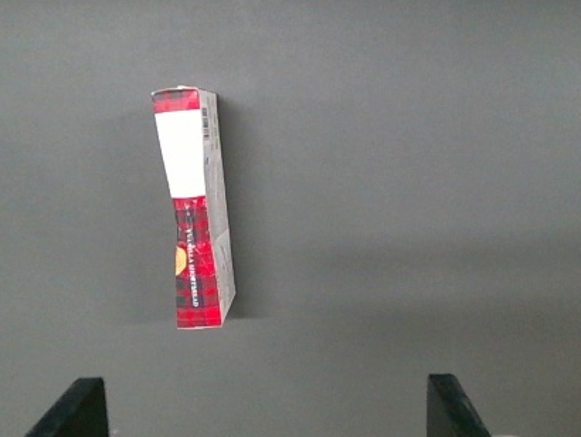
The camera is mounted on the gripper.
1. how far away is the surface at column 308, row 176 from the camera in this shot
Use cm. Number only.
52.6
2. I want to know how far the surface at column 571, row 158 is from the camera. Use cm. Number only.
51.7
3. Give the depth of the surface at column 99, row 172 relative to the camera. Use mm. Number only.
530
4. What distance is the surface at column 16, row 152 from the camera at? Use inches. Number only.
20.8
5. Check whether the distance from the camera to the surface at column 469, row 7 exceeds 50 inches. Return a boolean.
false
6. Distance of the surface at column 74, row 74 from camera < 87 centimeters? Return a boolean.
true
